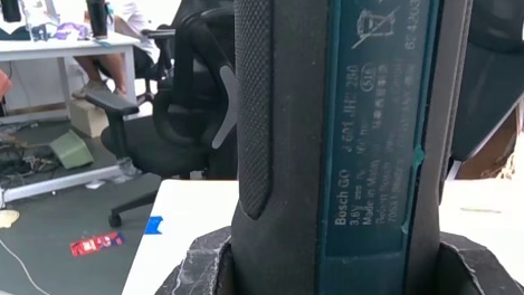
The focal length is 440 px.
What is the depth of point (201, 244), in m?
0.081
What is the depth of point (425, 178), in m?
0.067
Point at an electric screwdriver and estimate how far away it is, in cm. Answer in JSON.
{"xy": [353, 25], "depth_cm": 5.8}
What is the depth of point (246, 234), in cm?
7.4
